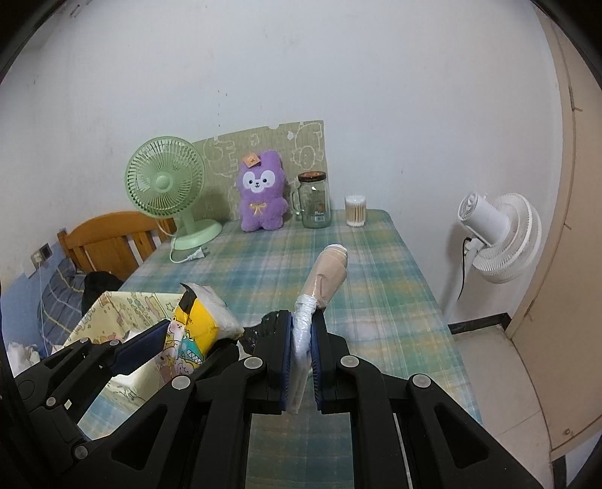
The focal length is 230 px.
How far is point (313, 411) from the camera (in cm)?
21.9
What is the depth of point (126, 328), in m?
0.32
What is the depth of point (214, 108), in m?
0.54
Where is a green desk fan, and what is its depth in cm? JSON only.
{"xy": [166, 170], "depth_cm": 46.0}
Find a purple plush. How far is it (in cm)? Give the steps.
Location: (260, 184)
Opposite edges: (240, 193), (284, 189)
Size in the image = √((284 - 240)² + (193 - 189)²) = 44 px
Actual size ≈ 12.1 cm
Depth = focal length × actual size / size in the image = 230 × 12.1 / 44 = 63.2 cm
